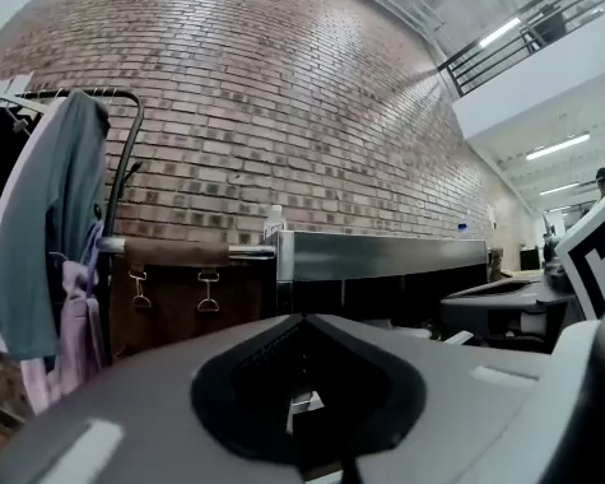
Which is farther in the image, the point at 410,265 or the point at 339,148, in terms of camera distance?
the point at 339,148

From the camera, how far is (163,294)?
0.822ft

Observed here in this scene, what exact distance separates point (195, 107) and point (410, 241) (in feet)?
3.148

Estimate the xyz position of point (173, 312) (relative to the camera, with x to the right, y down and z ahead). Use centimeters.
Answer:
(-19.4, 11.1, 25.7)

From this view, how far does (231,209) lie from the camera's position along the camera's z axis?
71.3 centimetres

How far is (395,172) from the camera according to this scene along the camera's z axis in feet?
3.728

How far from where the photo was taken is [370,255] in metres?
0.347

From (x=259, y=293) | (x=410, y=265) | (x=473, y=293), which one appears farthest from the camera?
(x=410, y=265)

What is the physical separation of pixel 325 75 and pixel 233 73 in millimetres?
609

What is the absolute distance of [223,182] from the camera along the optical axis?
0.704 m

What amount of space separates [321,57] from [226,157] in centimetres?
107.5

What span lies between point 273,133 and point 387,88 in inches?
50.19

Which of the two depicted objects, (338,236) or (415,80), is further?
(415,80)

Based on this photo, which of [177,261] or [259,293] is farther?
[259,293]

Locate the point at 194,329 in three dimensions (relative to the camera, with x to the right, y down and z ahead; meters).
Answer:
(-0.167, 0.139, 0.267)

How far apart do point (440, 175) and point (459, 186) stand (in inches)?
16.73

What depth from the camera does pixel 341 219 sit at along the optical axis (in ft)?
3.015

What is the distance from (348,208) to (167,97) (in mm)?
1011

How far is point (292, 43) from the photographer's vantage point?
903 mm

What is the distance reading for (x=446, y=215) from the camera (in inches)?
54.12

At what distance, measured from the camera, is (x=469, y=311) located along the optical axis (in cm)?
12.4

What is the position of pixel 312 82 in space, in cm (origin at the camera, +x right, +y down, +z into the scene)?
(6.1, -96.3, 93.2)

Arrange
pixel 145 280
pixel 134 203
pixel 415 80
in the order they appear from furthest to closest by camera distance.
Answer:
pixel 415 80, pixel 134 203, pixel 145 280
